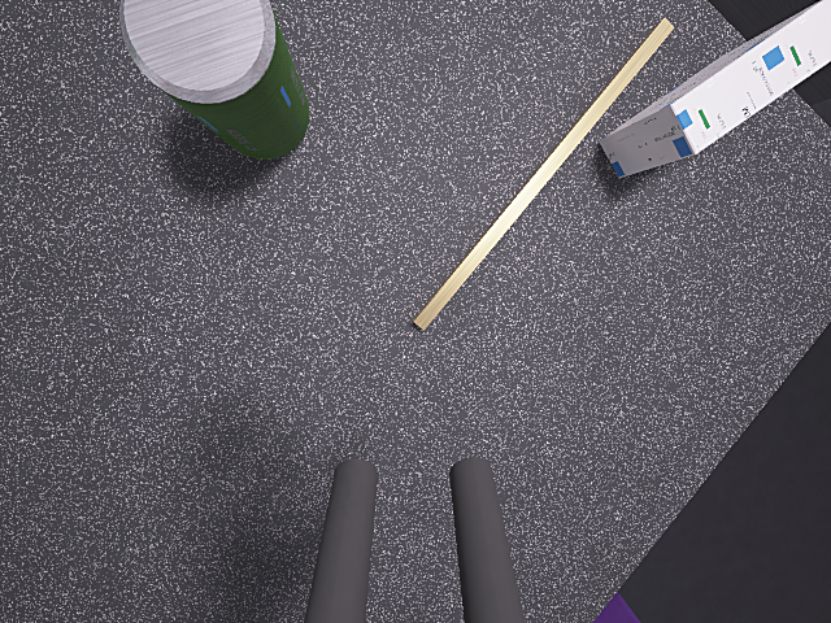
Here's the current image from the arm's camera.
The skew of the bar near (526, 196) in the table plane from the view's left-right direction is 50 deg.
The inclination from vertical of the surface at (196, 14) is 90 deg.
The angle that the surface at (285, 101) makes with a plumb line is 0 deg.
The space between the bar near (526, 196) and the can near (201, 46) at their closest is 147mm.
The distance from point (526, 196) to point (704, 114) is 116mm.
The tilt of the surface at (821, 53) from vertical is 90 deg.
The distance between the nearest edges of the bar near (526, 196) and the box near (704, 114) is 13mm.
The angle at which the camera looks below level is 80 deg.
